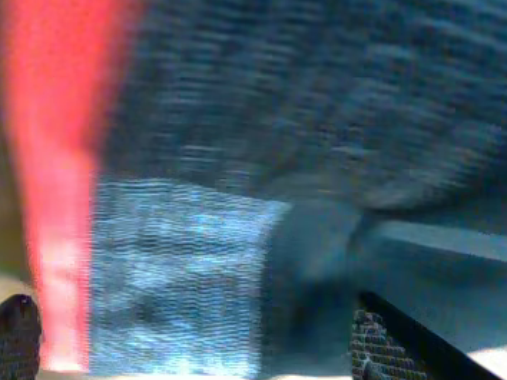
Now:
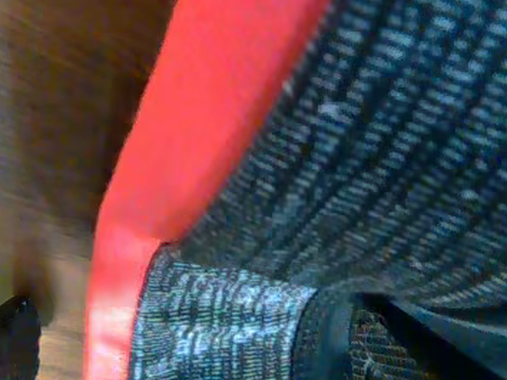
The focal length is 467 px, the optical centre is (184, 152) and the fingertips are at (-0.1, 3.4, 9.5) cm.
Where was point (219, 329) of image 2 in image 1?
[177, 259]
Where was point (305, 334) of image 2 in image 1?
[270, 263]
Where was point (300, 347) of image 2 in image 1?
[265, 276]
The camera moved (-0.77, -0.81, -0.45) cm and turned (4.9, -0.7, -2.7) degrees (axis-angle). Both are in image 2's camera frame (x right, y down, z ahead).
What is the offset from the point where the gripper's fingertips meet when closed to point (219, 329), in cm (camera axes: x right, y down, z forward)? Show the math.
Same point in image 1: (177, 259)
Lens distortion: small
Corrected for the turn = (177, 259) rotated by (-4.9, 0.7, 2.7) degrees = (177, 302)
Disparity in x = 177 - 219 = -42 px
Pixels from centre = 177 - 184 = -7 px
Depth = (focal length * move right - pixels from centre * move ahead) / disparity = (467 * (-0.77) - (-7) * (-0.45)) / (-42) = (-359.59 - 3.15) / (-42) = -362.74 / (-42) = 8.6 cm
Right of the camera = (x - centre x) * depth / focal length = (219 - 184) * 8.6 / 467 = 0.6 cm
Down from the camera = (y - centre y) * depth / focal length = (329 - 152) * 8.6 / 467 = 3.3 cm
Offset = (right, down, depth) - fingertips = (0.6, 3.3, 8.6) - (-0.1, 3.4, 9.5) = (0.7, -0.1, -0.9) cm
Would the fingertips close on that exact spot? yes
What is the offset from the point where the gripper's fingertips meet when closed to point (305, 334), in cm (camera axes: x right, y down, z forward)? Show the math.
Same point in image 1: (270, 263)
Lens distortion: small
Corrected for the turn = (270, 263) rotated by (-4.9, 0.7, 2.7) degrees = (272, 311)
Disparity in x = 272 - 305 = -33 px
Pixels from centre = 272 - 184 = 88 px
Depth = (focal length * move right - pixels from centre * move ahead) / disparity = (467 * (-0.77) - 88 * (-0.45)) / (-33) = (-359.59 - (-39.6)) / (-33) = -319.99 / (-33) = 9.7 cm
Right of the camera = (x - centre x) * depth / focal length = (305 - 184) * 9.7 / 467 = 2.5 cm
Down from the camera = (y - centre y) * depth / focal length = (334 - 152) * 9.7 / 467 = 3.8 cm
Offset = (right, down, depth) - fingertips = (2.5, 3.8, 9.7) - (-0.1, 3.4, 9.5) = (2.6, 0.4, 0.2) cm
Would the fingertips close on that exact spot? maybe
